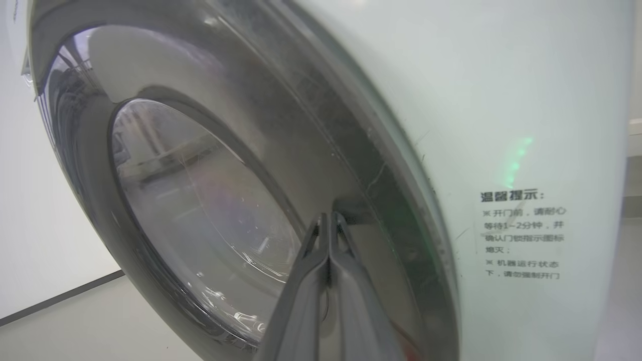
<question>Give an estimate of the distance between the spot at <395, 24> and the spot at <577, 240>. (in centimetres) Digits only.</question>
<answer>10.3</answer>
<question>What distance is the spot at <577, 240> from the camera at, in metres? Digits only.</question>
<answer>0.086</answer>
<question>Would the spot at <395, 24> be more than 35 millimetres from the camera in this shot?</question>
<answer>yes</answer>
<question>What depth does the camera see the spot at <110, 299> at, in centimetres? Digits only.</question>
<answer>107.9</answer>
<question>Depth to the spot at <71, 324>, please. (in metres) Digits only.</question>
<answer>1.034</answer>
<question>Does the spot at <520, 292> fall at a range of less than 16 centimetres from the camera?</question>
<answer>yes</answer>
